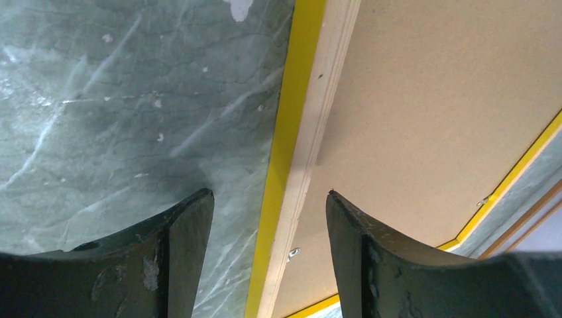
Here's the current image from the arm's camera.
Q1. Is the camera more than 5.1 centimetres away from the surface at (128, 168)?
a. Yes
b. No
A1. a

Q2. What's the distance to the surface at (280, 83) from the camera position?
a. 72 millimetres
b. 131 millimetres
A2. b

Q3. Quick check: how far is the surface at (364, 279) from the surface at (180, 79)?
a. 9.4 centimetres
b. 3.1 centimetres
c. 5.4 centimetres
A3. a

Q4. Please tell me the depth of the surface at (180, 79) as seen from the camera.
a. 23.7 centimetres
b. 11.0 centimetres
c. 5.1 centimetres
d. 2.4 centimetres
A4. b

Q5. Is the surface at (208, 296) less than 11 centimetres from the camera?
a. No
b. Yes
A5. a

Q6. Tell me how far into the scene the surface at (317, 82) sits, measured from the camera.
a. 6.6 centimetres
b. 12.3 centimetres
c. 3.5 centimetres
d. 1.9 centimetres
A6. b

